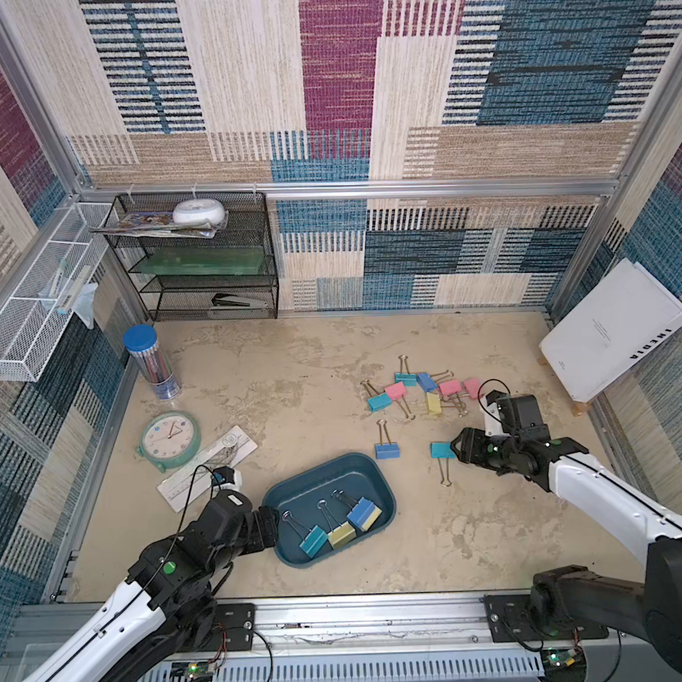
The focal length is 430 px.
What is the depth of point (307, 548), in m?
0.811
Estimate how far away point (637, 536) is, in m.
0.474
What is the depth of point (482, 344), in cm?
114.9
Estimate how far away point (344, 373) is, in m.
1.102
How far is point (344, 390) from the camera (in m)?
1.067
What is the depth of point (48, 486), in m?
0.850
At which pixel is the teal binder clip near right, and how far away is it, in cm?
(318, 535), 82.7 cm
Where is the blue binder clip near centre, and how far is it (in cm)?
(365, 515), 82.8 cm
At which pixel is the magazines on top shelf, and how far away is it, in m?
(187, 220), 0.884 m
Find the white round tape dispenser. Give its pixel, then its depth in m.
(194, 211), 0.912 m
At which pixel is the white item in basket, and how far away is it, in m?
(83, 305), 0.791 m
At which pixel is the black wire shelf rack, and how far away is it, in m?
(197, 254), 1.085 m
